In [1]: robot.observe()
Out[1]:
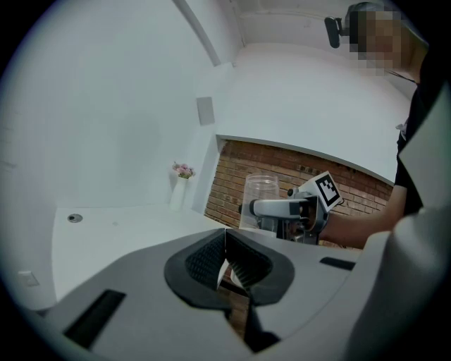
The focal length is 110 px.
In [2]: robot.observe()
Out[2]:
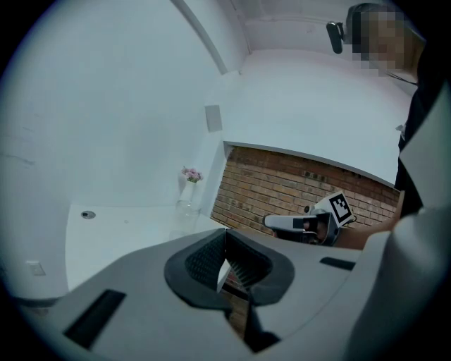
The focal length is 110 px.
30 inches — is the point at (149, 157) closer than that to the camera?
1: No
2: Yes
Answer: 2
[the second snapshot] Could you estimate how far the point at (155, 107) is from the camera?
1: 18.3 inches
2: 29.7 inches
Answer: 1
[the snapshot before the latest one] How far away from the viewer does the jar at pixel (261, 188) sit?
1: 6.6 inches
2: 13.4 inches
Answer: 1
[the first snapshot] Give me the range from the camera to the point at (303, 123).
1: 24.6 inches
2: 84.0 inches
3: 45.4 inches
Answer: 1
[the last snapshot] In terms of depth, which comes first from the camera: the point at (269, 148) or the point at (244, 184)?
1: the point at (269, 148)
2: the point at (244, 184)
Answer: 1
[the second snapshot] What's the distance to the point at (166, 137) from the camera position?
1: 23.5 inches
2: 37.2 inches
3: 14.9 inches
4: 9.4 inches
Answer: 1
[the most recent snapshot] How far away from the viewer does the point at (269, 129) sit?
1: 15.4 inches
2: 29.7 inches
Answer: 2
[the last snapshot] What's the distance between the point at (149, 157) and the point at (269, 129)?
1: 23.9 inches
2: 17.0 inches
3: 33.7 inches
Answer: 3
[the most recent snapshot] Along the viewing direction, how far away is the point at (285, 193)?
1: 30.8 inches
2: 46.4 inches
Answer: 1
